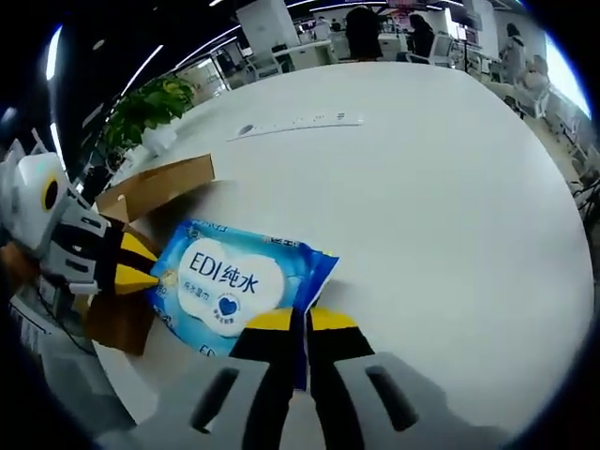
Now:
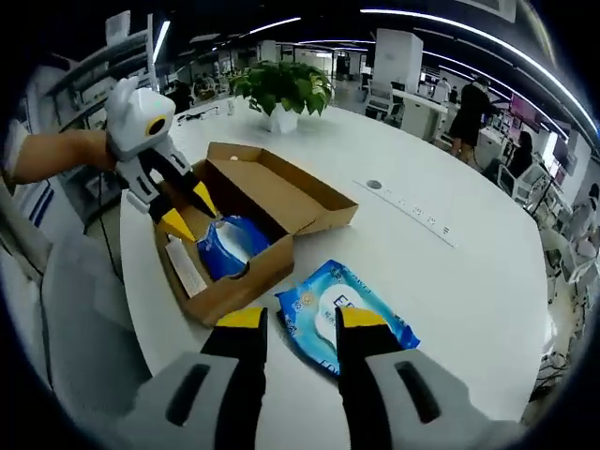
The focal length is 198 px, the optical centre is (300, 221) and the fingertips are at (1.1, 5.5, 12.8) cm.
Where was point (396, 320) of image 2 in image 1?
[277, 245]
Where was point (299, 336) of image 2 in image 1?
[176, 325]
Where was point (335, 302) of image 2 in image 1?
[191, 266]
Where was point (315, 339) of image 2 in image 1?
[189, 322]
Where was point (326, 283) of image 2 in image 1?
[183, 249]
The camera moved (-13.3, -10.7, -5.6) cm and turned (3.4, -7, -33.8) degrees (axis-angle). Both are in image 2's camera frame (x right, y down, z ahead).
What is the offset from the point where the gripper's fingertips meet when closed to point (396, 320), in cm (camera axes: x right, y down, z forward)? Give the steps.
Same point in image 1: (277, 245)
Lens distortion: too large to triangulate
Estimated depth ≈ 20.9 cm
Right of the camera ≈ 12.2 cm
Down from the camera ≈ 12.7 cm
From the fingertips = (right, down, depth) - fingertips = (12.2, 12.7, 20.9) - (1.1, 5.5, 12.8) = (11.1, 7.2, 8.1) cm
Is that point where the fingertips would close? no
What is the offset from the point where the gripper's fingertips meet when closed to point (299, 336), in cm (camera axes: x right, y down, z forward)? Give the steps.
Same point in image 1: (176, 325)
Lens distortion: too large to triangulate
Estimated depth ≈ 20.4 cm
Right of the camera ≈ -0.1 cm
Down from the camera ≈ 13.5 cm
From the fingertips = (right, down, depth) - fingertips = (-0.1, 13.5, 20.4) - (1.1, 5.5, 12.8) = (-1.2, 8.0, 7.6) cm
Is that point where the fingertips would close? no
